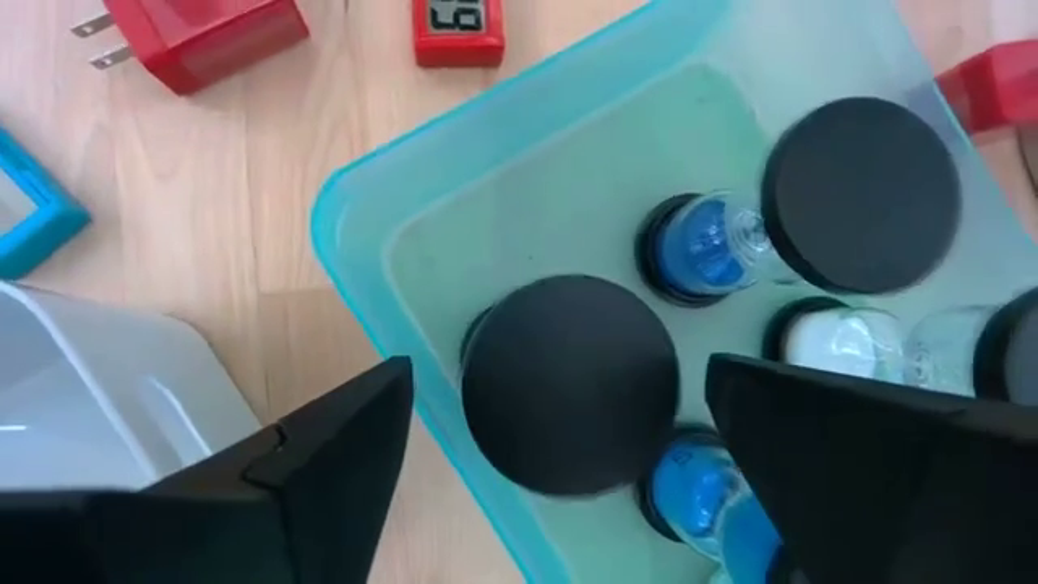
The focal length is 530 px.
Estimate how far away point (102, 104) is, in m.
0.197
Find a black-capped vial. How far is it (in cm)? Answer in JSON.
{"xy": [570, 382], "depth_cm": 10.8}
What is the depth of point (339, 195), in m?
0.141
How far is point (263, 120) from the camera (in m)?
0.203
